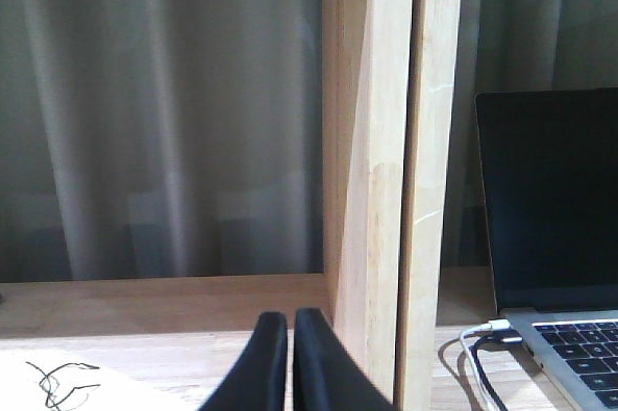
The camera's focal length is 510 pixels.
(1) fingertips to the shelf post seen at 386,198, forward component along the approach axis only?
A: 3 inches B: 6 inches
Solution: B
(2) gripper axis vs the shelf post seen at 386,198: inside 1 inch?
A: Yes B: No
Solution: B
